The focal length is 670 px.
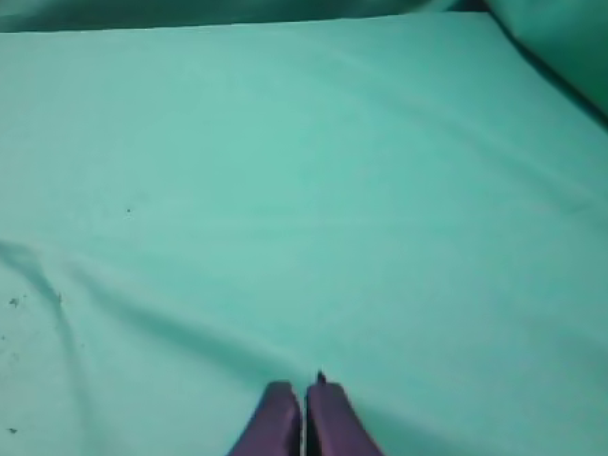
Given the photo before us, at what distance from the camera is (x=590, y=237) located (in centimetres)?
39.3

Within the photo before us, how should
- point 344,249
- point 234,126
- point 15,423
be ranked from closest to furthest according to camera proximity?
point 15,423
point 344,249
point 234,126

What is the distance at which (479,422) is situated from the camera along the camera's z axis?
294 millimetres

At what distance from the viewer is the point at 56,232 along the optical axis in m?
0.40

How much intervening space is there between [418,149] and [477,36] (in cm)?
22.2

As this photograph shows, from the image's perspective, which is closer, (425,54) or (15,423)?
(15,423)

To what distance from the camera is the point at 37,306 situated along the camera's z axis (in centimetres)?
34.9

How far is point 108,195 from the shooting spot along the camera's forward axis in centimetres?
43.4

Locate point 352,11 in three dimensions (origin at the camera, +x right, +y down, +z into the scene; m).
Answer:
(0.052, -0.232, 0.724)

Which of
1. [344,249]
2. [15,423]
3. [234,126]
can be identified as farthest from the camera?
[234,126]

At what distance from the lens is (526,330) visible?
33.6cm

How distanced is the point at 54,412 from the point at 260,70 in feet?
1.19

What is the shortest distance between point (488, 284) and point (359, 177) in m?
0.12

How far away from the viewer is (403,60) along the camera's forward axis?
0.59 m

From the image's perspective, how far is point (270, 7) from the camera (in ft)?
2.32

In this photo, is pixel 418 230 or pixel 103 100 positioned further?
pixel 103 100

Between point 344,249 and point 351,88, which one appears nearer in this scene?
point 344,249

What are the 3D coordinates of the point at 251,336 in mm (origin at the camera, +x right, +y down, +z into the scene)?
(-26, 54, 332)

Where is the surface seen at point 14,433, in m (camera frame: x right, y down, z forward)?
(-0.124, 0.088, 0.289)

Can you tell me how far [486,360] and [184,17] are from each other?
1.697 feet

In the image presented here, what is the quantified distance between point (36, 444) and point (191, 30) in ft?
1.52

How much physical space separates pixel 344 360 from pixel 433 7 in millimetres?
516

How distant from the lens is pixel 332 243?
39.2cm
